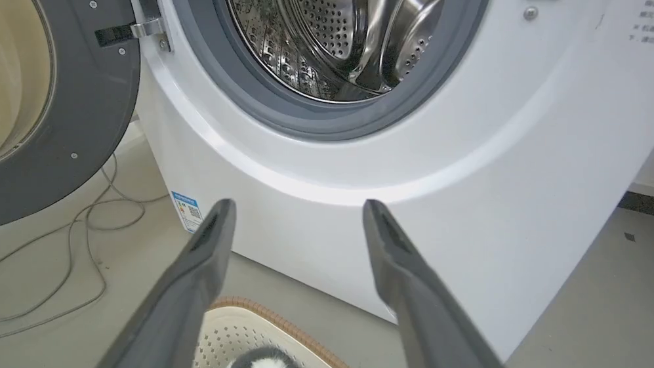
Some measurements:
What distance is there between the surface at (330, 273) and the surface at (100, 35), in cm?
Looks like 44.6 cm.

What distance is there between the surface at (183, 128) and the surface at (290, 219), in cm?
Looks like 21.1 cm.

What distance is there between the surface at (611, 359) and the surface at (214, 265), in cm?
Looks like 65.5 cm.

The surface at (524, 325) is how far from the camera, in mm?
About 386 mm.

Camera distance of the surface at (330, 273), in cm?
Around 50.4 cm.

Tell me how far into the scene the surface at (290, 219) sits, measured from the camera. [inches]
The camera is 18.6 in from the surface at (290, 219).

